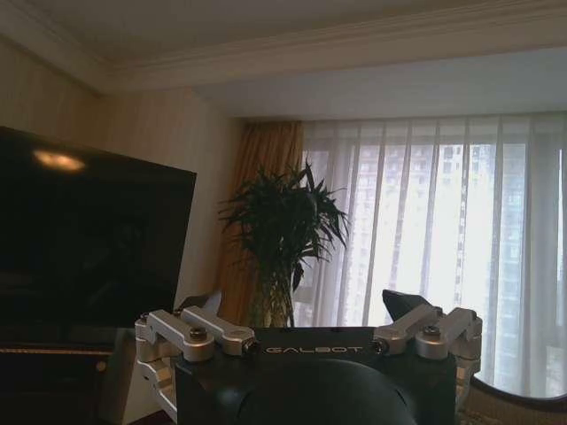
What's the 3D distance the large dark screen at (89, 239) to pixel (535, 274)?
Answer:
2.55 m
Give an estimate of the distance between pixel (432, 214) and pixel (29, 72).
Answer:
2.72 m
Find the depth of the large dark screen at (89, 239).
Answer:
1.81 m
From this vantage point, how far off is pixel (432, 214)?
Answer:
2.37 m
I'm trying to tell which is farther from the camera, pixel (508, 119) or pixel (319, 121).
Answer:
pixel (319, 121)
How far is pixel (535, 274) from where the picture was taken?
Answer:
2.09 m
